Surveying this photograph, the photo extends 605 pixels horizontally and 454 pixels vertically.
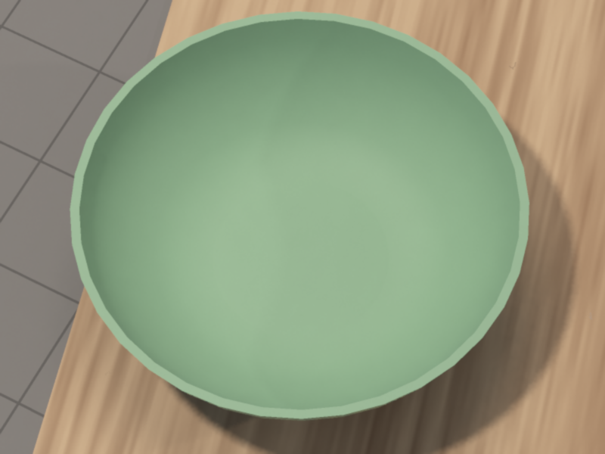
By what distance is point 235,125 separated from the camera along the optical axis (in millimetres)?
807

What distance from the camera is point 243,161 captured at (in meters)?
0.808

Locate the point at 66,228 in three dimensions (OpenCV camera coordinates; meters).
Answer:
(-0.081, 0.000, 0.805)

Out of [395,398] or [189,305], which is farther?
[189,305]

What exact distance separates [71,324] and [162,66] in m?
0.092

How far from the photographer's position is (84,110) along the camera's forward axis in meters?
0.827

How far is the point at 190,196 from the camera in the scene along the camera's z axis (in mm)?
801

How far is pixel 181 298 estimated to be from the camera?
78.4cm

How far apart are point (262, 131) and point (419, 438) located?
4.85 inches

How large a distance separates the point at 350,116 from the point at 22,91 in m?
0.119

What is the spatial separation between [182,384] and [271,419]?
5.0 cm

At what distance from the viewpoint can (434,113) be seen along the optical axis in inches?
31.27

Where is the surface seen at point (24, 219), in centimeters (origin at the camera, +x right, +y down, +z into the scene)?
(-9.6, -0.2, 80.7)

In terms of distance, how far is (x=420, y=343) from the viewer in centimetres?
76.7

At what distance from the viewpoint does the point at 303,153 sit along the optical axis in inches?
31.92

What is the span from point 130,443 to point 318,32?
6.05 inches

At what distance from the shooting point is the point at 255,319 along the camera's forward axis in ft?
2.567

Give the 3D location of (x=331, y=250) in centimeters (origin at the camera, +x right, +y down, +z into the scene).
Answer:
(1.0, 0.8, 79.4)

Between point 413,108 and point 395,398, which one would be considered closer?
point 395,398

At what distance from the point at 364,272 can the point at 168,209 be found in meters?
0.070
